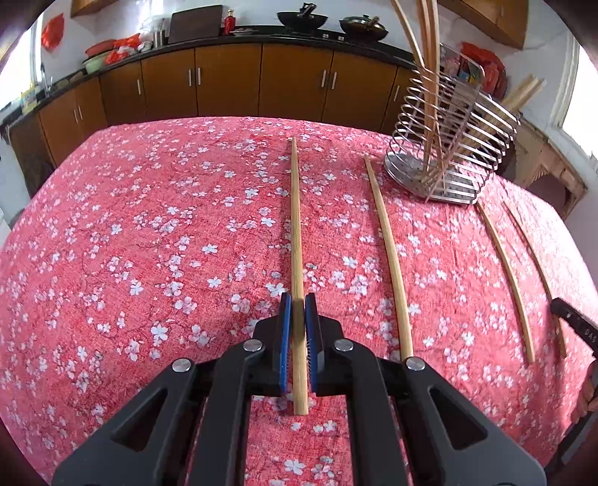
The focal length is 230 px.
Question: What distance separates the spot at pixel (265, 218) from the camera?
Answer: Roughly 17.2 centimetres.

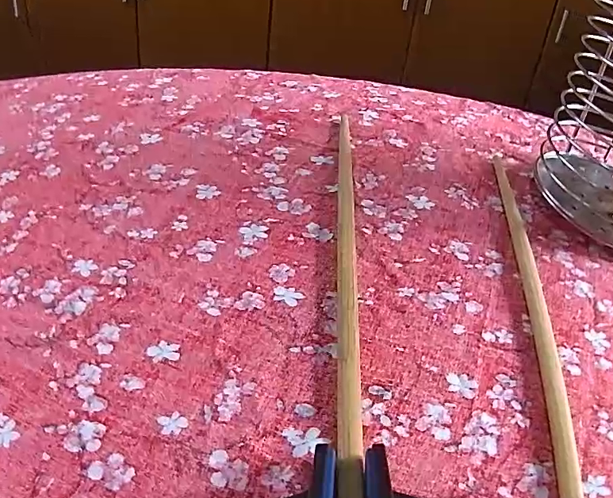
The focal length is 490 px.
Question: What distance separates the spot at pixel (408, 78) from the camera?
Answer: Roughly 132.3 centimetres.

